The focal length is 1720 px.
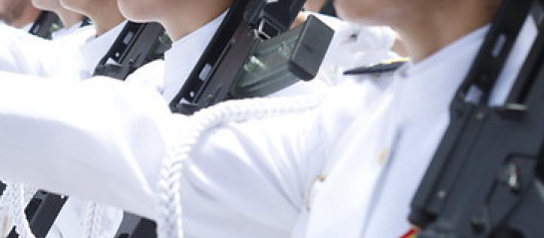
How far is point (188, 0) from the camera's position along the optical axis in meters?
3.71

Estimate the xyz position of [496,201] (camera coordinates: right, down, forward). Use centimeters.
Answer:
(27, 10, 208)

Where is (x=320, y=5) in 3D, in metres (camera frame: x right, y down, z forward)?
(0.17, -0.41, 6.22)

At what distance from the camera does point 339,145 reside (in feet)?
8.41

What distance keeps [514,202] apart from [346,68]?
11.6 feet

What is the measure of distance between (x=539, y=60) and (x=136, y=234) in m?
1.34

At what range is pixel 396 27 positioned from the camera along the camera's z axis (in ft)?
7.94

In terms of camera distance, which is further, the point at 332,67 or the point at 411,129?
the point at 332,67

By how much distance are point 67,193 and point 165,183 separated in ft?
0.54

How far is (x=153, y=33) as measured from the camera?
453 centimetres

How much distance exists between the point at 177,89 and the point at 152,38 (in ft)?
2.85

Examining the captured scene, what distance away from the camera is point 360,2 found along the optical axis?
2.38 m

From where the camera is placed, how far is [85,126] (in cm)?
247

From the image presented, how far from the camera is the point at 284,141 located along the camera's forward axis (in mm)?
2659

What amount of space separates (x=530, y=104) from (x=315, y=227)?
45 cm

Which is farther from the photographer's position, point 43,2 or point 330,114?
point 43,2

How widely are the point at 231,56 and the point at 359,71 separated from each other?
32.9 inches

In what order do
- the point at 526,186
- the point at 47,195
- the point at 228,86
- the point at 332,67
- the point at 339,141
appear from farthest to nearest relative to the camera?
the point at 332,67 > the point at 47,195 > the point at 228,86 > the point at 339,141 > the point at 526,186

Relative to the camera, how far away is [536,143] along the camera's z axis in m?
2.07

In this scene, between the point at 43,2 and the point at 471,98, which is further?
the point at 43,2

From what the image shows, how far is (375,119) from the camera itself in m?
2.46

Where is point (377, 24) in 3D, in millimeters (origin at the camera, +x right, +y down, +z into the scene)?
(150, -135, 2460)

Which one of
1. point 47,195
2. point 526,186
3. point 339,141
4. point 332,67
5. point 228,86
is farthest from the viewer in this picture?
point 332,67
